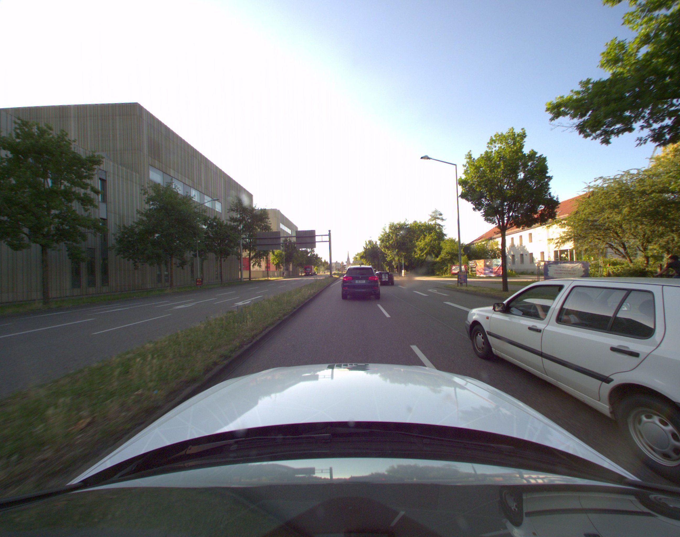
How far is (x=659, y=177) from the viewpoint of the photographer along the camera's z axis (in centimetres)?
1430

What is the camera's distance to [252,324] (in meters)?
6.10

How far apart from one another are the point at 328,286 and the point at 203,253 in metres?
21.4

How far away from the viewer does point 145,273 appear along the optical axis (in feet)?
99.2

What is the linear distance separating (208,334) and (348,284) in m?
7.58

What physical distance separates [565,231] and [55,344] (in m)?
25.5

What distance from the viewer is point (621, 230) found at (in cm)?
1441

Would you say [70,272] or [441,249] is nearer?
[70,272]

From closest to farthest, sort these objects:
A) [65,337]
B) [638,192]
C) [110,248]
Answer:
[65,337]
[638,192]
[110,248]

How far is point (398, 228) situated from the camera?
43.5 m

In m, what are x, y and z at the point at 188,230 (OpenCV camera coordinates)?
(-16.45, -3.79, 26.77)

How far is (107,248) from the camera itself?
21.8 metres

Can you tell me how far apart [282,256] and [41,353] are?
61140 mm

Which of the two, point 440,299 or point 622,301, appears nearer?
point 622,301

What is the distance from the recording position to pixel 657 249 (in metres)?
14.1

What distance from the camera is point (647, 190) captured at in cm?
1310

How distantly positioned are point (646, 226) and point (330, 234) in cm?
3383

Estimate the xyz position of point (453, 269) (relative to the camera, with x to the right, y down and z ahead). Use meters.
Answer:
(18.09, 0.41, 42.23)

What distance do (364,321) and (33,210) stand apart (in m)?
17.7

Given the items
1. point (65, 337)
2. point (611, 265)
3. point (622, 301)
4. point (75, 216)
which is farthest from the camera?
point (611, 265)

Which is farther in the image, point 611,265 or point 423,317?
point 611,265

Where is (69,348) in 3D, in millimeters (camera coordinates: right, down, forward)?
(-5806, 1700, 5358)

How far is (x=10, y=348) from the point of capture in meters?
5.59
